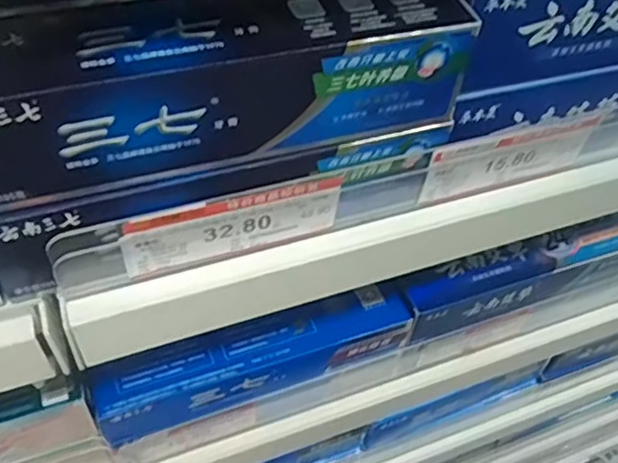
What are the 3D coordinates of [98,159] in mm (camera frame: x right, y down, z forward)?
(-80, -27, 237)

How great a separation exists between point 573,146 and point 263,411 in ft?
0.947

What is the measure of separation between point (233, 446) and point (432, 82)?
332mm

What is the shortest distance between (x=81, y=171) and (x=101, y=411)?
211 millimetres

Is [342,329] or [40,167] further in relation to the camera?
[342,329]

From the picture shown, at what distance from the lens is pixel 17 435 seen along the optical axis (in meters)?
0.370

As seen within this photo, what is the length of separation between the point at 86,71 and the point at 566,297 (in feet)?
1.492

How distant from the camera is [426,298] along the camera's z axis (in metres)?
0.460

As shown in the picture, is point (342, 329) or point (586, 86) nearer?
point (586, 86)

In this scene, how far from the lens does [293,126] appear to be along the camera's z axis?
0.260 meters

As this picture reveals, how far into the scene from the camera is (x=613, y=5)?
289 millimetres

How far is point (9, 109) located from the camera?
8.20 inches

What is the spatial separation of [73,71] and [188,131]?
1.86 inches

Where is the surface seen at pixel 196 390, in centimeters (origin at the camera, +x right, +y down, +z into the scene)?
(-7.4, 10.5, 41.1)

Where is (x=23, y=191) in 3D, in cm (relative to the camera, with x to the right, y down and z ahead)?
(-10.8, -1.5, 23.6)

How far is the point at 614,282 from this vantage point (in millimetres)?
546

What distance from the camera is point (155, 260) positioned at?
0.282m

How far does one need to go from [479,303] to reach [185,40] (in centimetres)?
33.2

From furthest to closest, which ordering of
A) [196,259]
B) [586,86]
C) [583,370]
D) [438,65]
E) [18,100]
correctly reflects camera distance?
1. [583,370]
2. [586,86]
3. [196,259]
4. [438,65]
5. [18,100]

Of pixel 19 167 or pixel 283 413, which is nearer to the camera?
pixel 19 167

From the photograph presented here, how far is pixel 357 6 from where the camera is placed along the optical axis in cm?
25.3

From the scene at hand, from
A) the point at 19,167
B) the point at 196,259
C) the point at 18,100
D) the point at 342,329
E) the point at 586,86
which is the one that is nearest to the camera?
the point at 18,100

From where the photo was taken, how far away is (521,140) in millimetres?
318
